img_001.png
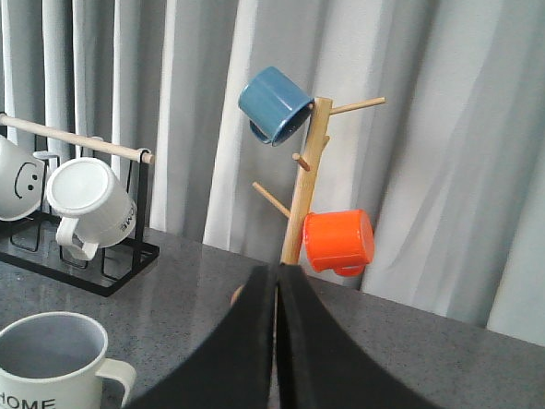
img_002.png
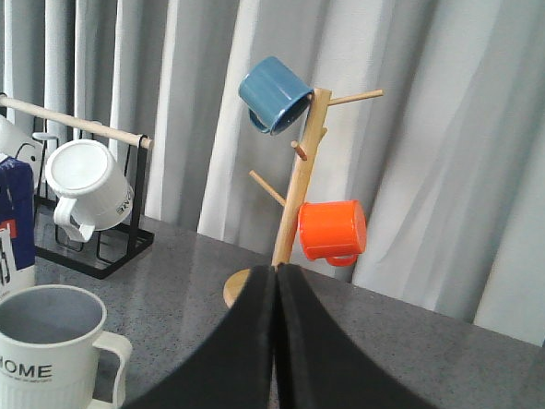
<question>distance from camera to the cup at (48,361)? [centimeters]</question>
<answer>The cup at (48,361) is at a depth of 33.4 cm.</answer>
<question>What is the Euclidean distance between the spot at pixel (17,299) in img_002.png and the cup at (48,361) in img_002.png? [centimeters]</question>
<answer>The distance separating the spot at pixel (17,299) in img_002.png and the cup at (48,361) in img_002.png is roughly 7.0 cm.</answer>
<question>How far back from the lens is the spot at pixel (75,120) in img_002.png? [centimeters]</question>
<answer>The spot at pixel (75,120) in img_002.png has a depth from the camera of 60.4 cm.</answer>
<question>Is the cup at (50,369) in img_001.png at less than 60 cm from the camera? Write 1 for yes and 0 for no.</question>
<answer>1</answer>
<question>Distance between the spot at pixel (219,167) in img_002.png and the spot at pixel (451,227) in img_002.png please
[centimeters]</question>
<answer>Measured point to point, the spot at pixel (219,167) in img_002.png and the spot at pixel (451,227) in img_002.png are 36.0 cm apart.</answer>
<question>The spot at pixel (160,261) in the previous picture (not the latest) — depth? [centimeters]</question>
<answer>The camera is separated from the spot at pixel (160,261) in the previous picture (not the latest) by 68.8 cm.</answer>
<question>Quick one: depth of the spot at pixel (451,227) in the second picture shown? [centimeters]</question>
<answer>The spot at pixel (451,227) in the second picture shown is at a depth of 64.7 cm.</answer>
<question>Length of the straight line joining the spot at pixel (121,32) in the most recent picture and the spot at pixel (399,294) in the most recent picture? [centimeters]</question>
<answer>Measured in 3D, the distance from the spot at pixel (121,32) in the most recent picture to the spot at pixel (399,294) in the most recent picture is 58.0 cm.</answer>
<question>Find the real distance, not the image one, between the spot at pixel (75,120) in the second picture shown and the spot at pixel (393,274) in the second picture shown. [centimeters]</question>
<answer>The distance separating the spot at pixel (75,120) in the second picture shown and the spot at pixel (393,274) in the second picture shown is roughly 50.1 cm.</answer>
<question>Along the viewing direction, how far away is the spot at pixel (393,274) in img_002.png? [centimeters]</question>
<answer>The picture puts the spot at pixel (393,274) in img_002.png at a depth of 69.0 cm.</answer>
